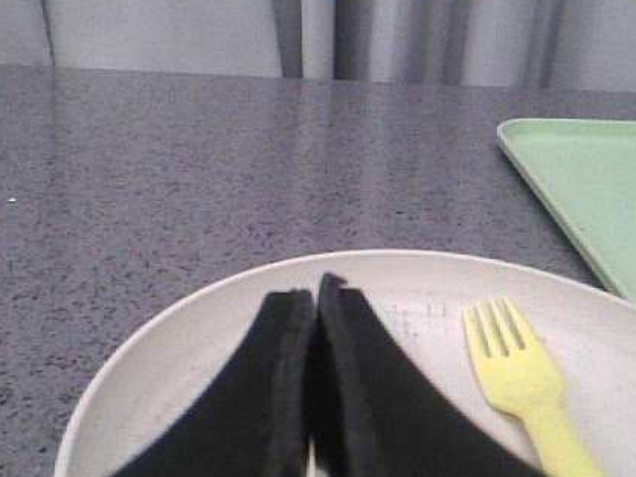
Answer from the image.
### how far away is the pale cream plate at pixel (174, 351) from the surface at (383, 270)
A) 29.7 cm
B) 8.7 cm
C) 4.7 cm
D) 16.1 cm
B

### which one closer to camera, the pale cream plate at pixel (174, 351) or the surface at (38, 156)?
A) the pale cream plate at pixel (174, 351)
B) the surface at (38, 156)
A

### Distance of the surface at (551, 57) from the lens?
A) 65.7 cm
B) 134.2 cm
A

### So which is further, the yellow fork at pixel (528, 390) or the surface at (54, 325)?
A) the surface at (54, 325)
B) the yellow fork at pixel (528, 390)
A

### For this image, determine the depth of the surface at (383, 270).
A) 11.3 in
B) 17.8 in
A

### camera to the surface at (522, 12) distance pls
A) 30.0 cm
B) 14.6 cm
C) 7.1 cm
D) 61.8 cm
D

